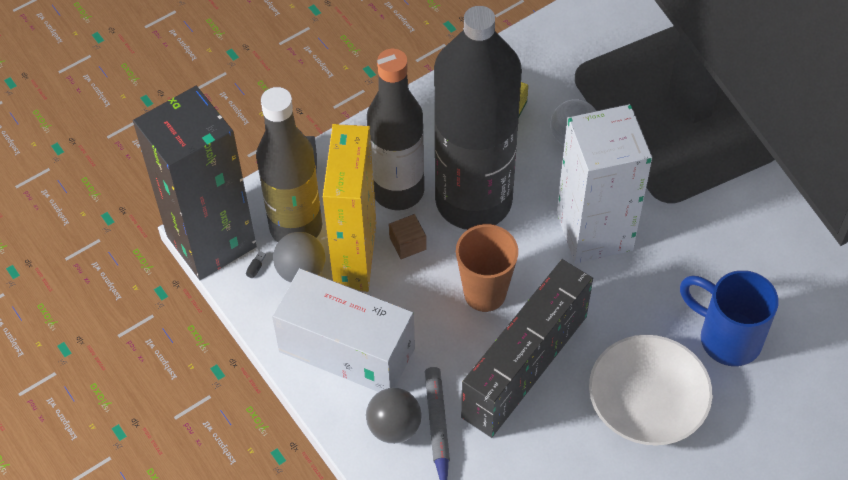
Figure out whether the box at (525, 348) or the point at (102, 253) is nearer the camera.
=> the box at (525, 348)
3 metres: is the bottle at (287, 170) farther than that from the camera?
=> no
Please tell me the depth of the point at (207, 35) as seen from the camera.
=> 2.8 metres
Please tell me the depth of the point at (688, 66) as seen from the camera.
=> 1.7 metres
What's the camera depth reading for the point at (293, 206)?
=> 1.6 metres
